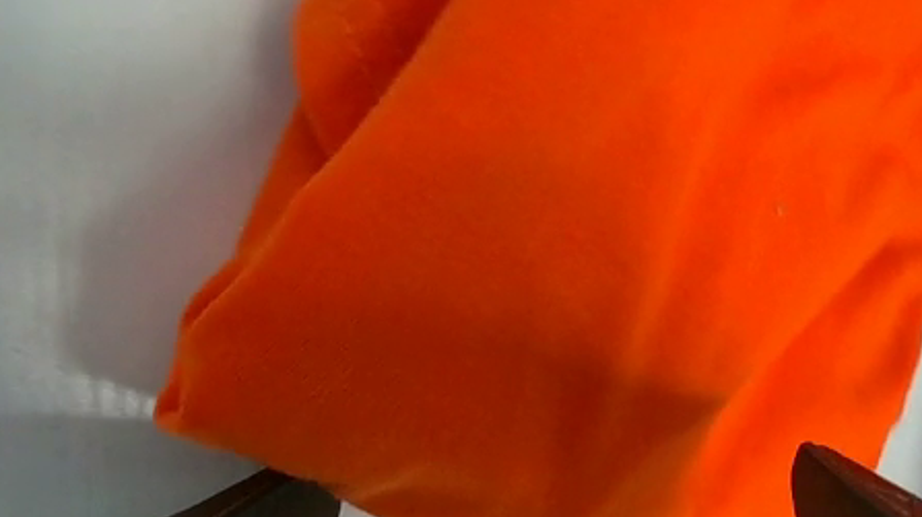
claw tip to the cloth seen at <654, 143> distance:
62 mm
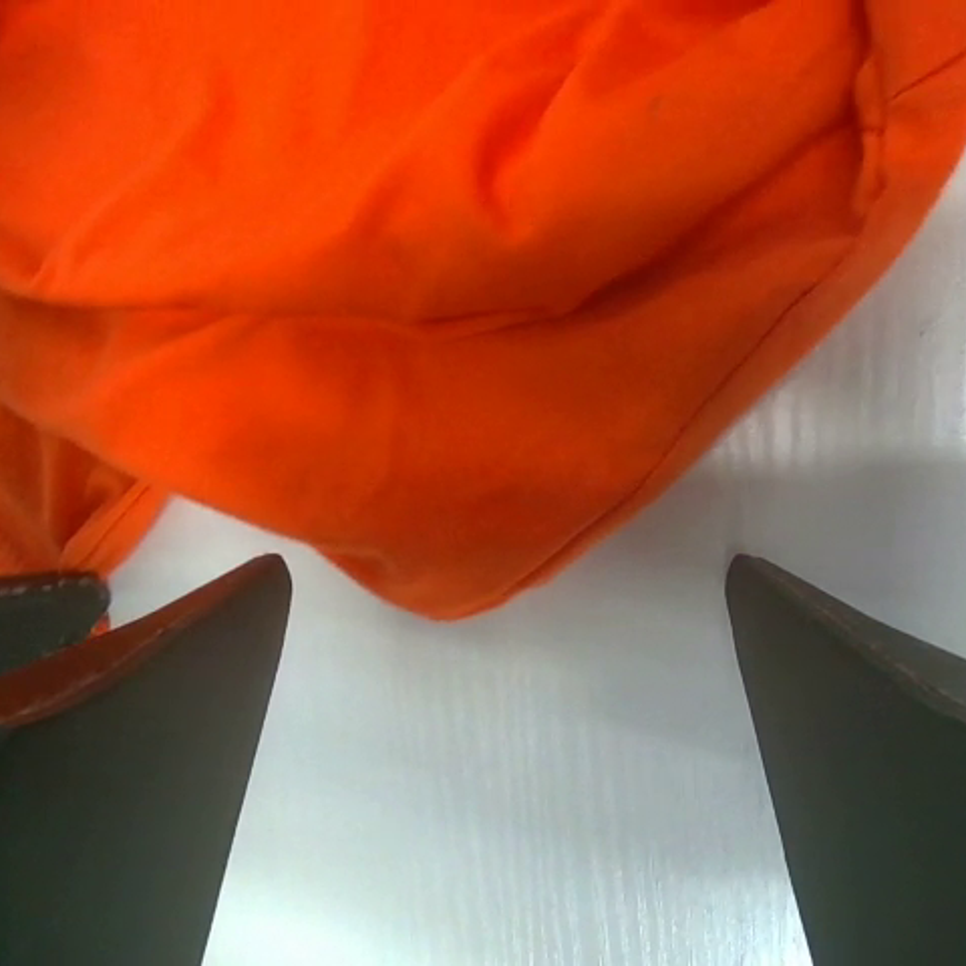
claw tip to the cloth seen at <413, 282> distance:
60 mm
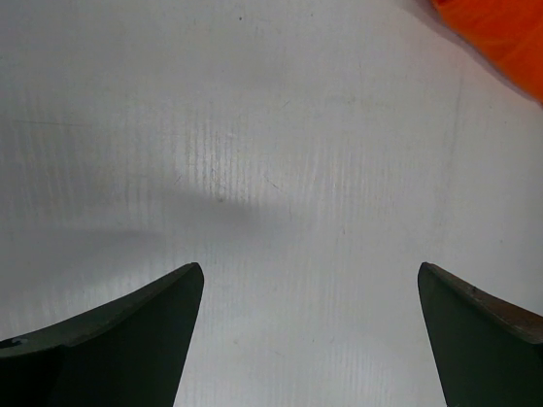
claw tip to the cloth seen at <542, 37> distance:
245 mm
